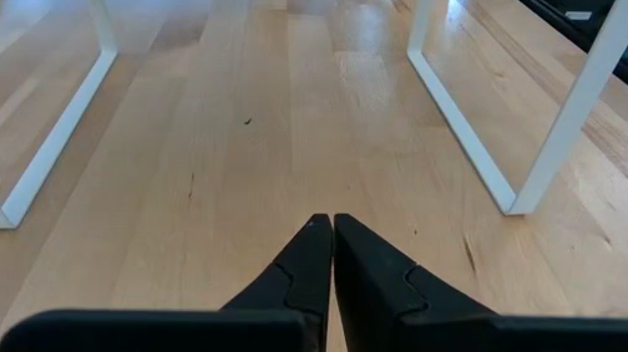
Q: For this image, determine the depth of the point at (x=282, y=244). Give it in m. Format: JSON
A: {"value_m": 0.237}
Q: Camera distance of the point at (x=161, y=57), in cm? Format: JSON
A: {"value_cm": 38.5}
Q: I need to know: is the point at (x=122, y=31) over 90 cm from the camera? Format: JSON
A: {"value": false}
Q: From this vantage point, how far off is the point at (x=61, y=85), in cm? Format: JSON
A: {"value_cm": 33.9}
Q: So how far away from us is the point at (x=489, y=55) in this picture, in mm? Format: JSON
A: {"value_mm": 434}
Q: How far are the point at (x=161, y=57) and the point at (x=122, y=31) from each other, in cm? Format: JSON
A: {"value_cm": 7.9}
